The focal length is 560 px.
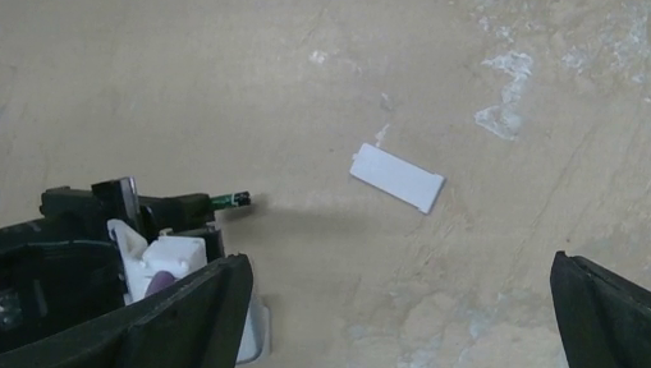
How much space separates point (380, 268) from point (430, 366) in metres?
0.069

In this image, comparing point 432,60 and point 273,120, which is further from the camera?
point 273,120

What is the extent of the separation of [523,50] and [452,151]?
0.082m

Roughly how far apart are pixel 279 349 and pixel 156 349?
0.302m

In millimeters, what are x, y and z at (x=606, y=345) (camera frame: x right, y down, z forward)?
(57, 33, 106)

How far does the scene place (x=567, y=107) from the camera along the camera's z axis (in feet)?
1.094

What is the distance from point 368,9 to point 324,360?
0.802 feet

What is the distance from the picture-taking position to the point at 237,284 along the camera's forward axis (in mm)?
145

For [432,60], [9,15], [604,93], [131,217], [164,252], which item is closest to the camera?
[164,252]

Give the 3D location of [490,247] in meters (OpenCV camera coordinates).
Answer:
(0.105, 0.040, 0.343)

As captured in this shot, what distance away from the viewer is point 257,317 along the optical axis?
1.254 ft

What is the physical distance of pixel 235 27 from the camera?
430 mm

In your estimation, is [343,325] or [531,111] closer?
[531,111]

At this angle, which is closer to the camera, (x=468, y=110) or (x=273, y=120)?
(x=468, y=110)

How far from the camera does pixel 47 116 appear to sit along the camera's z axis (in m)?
0.488

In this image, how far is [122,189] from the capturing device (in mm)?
268

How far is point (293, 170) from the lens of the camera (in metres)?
0.400

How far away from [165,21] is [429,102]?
0.226 metres

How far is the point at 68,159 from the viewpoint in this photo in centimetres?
47.5

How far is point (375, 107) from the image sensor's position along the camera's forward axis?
15.04 inches

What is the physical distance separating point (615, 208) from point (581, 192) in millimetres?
23

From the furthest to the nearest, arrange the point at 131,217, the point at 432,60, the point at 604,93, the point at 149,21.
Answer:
the point at 149,21
the point at 432,60
the point at 604,93
the point at 131,217

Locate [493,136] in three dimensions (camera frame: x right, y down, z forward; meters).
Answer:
(0.109, -0.031, 0.349)
